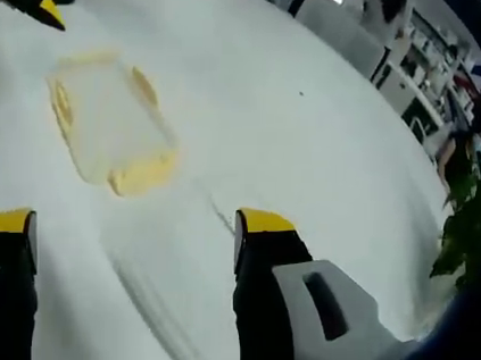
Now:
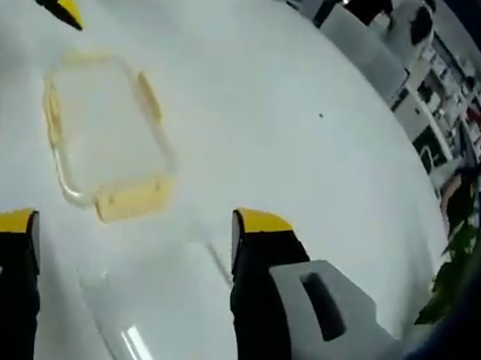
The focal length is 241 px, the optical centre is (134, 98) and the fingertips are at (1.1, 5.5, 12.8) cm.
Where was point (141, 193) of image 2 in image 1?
[150, 169]
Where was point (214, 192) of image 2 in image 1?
[214, 165]
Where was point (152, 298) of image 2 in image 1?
[171, 258]
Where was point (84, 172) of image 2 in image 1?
[96, 155]
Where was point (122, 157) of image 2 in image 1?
[128, 139]
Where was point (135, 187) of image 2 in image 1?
[145, 164]
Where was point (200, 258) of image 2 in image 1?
[208, 220]
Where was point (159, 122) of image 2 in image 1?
[157, 108]
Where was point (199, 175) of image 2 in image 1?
[199, 151]
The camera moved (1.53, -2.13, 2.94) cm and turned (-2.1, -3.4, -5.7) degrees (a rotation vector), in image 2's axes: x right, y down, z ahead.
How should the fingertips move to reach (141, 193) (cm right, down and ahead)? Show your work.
In image 1: (150, 169)
Lens distortion: too large to triangulate
Depth by eye ≈ 19.6 cm
Right of the camera ≈ 0.6 cm
Down from the camera ≈ 8.2 cm
Offset = (right, down, depth) - fingertips = (0.6, 8.2, 19.6) - (1.1, 5.5, 12.8) = (-0.5, 2.7, 6.8) cm
Between the fingers? no
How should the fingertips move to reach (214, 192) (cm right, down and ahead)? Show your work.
In image 1: (214, 165)
Lens distortion: too large to triangulate
Depth by eye ≈ 21.1 cm
Right of the camera ≈ 7.7 cm
Down from the camera ≈ 9.0 cm
Offset = (right, down, depth) - fingertips = (7.7, 9.0, 21.1) - (1.1, 5.5, 12.8) = (6.6, 3.5, 8.3) cm
Between the fingers? no
